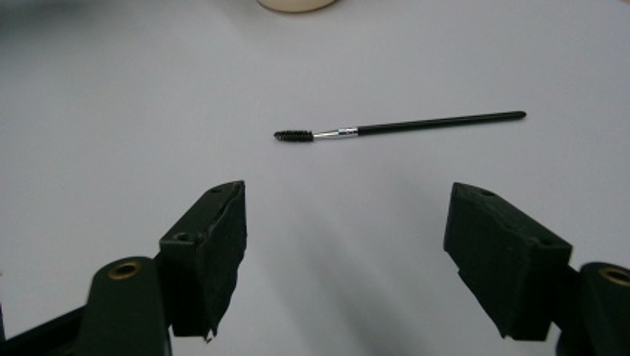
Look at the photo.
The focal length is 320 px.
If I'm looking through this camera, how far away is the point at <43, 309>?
about 170 mm
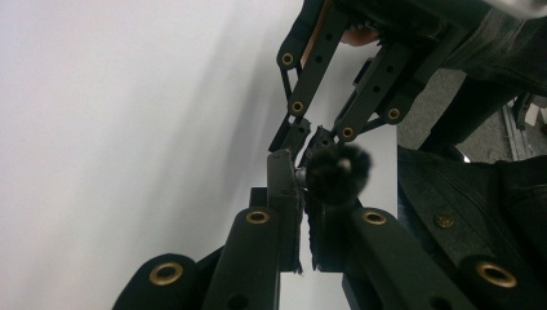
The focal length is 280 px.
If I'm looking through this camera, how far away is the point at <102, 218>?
about 194 mm
